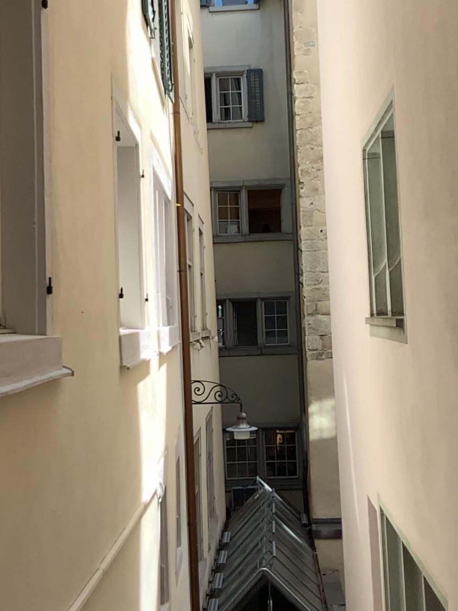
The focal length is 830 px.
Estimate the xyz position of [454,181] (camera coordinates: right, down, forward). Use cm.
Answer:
(91, -50, 334)

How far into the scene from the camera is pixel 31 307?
318 centimetres

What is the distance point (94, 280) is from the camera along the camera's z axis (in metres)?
3.75

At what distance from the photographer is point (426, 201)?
3.90 m

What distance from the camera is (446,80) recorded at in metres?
3.33

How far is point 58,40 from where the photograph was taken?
11.4 feet

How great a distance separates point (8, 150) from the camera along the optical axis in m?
3.11

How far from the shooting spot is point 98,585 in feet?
12.4

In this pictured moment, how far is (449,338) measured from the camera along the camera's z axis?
141 inches

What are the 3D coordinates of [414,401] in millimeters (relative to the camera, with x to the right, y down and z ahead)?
(996, 511, 4500)

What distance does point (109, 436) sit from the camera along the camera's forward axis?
4.03 metres
